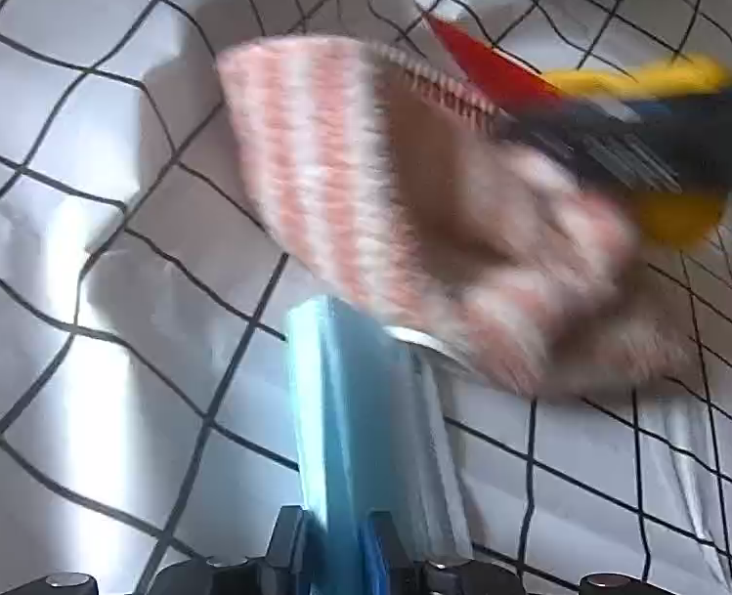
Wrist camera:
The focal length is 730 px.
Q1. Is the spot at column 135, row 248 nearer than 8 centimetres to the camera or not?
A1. Nope.

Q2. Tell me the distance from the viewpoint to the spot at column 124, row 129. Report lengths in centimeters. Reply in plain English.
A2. Somewhere near 19.8 centimetres.

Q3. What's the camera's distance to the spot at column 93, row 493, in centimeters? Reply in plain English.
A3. Somewhere near 14.5 centimetres.

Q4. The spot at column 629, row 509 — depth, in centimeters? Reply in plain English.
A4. Roughly 22.3 centimetres.

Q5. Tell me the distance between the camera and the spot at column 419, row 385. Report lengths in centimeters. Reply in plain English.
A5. I'd estimate 20.3 centimetres.

